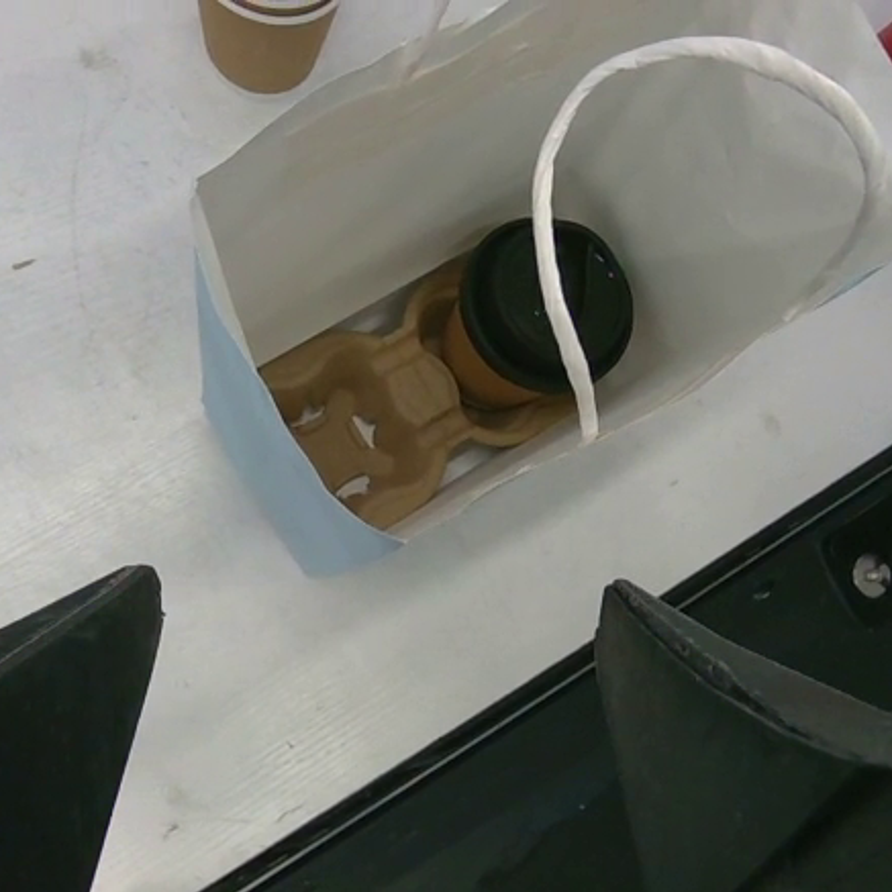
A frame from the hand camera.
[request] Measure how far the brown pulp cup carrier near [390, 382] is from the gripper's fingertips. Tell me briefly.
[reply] roughly 11.7 inches
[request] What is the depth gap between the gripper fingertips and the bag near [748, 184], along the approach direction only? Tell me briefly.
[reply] About 8.3 inches, forward only.
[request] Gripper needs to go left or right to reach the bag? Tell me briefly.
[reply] Looks like right.
